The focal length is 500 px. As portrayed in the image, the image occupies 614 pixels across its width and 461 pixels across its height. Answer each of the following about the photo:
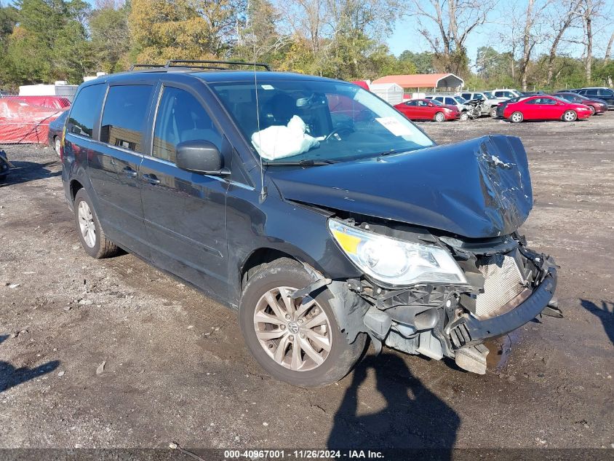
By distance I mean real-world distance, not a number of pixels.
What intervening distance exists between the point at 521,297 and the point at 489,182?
29.5 inches

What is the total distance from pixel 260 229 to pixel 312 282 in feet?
1.63

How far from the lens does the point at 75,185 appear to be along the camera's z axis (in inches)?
221

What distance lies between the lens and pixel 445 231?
261cm

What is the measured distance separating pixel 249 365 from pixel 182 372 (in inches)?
17.9

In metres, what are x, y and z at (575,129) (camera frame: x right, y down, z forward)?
(11.59, -4.34, 21.57)

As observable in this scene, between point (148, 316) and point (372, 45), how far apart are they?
166ft

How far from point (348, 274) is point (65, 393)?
1998 millimetres

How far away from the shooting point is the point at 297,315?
304 centimetres

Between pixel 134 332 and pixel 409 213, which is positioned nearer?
pixel 409 213

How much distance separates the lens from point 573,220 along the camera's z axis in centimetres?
709

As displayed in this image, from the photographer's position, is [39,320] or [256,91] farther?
[39,320]

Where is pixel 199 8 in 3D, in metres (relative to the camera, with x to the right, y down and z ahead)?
(-9.19, -19.01, 42.79)

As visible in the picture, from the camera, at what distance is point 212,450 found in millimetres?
2678

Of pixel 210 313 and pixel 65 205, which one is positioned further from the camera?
pixel 65 205

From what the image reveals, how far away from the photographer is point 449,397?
3.09m

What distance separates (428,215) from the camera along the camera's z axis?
100 inches

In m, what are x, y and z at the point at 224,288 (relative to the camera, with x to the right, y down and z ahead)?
(-0.58, 0.41, 3.52)

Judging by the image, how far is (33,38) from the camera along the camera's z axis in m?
64.3

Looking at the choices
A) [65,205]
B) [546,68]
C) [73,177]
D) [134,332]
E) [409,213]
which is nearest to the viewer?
[409,213]

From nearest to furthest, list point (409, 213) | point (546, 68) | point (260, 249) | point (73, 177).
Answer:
point (409, 213), point (260, 249), point (73, 177), point (546, 68)

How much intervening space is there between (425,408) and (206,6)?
44723mm

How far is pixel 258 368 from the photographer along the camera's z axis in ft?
11.3
